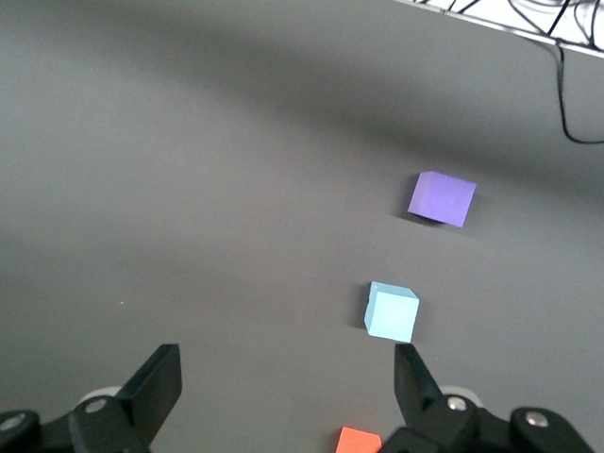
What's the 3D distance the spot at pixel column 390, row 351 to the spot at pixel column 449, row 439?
~50.2 centimeters
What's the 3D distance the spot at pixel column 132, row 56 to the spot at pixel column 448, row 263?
~56.6 centimeters
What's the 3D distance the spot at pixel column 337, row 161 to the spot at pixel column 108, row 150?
~35.1 centimeters
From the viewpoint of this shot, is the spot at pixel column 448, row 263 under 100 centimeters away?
Yes
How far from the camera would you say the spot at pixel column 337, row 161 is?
~54.0 centimeters
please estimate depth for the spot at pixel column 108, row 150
~55.6 centimeters
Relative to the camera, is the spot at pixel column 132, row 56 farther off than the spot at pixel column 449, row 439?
Yes
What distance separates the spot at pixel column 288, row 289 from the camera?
~56.1 centimeters
